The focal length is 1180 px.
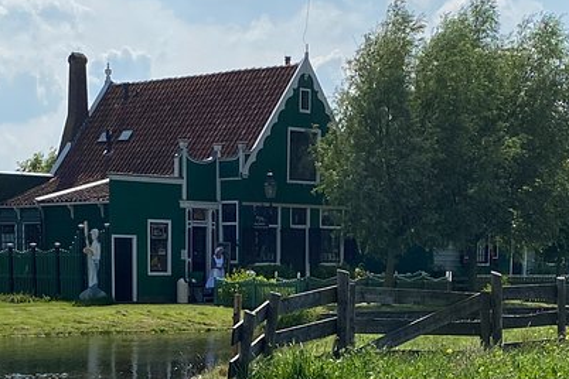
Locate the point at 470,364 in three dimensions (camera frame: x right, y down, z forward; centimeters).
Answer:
(200, 188, 1277)

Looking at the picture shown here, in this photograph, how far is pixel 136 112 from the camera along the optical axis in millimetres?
43770

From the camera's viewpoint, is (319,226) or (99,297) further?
(319,226)

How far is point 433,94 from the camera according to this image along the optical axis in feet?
122

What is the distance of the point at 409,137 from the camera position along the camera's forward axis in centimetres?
3641

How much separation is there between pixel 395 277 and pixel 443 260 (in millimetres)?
7150

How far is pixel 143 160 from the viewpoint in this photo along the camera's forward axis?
4098 cm

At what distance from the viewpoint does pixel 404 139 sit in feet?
119

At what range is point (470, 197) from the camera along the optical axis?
36.9 metres

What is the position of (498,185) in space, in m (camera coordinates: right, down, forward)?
(6.66, -0.10, 37.17)

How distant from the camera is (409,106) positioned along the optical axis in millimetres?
36885

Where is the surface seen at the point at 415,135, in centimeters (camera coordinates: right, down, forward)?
(400, -166, 3651)

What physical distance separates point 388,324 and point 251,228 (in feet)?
79.2

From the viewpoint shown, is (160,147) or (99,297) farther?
(160,147)

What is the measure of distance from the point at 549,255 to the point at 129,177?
17516 mm

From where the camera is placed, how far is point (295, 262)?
40525 millimetres

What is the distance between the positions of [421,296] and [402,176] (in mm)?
20962

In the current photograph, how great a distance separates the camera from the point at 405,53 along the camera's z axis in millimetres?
37131

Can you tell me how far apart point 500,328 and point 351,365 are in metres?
3.03

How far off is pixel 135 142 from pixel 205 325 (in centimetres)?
1491
